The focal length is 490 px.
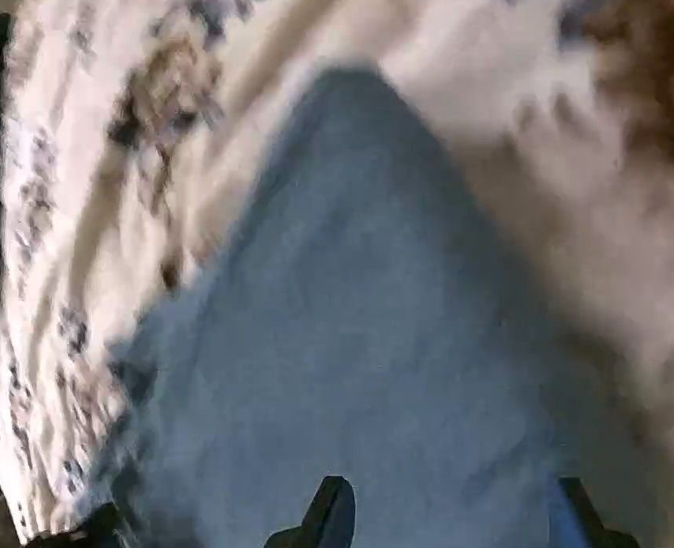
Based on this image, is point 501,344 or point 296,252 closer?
point 501,344

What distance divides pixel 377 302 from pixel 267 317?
0.207 ft

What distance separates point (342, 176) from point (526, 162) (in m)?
0.074

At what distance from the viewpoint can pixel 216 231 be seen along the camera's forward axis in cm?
29.8

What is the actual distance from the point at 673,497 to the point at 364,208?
0.527 ft

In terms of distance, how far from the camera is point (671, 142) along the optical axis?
140 mm

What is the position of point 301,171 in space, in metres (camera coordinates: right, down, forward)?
(-0.017, -0.046, 0.216)

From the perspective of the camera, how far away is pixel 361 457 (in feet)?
0.617

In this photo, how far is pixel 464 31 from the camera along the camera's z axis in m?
0.195

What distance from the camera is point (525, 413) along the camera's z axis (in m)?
0.147

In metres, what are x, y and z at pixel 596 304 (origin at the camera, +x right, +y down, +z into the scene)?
(0.092, 0.009, 0.156)

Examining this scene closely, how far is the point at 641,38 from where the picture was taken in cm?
14.5

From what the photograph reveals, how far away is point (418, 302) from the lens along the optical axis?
6.91 inches

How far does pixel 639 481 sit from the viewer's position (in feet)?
0.428

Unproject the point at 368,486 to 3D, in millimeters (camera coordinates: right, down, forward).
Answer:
(11, 85, 184)

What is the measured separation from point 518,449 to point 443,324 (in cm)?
5.1

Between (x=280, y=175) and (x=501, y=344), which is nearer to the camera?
(x=501, y=344)

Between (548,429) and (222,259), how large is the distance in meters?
0.180

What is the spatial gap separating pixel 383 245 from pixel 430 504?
3.97 inches

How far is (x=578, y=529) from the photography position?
0.081 m

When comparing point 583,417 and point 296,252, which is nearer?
point 583,417
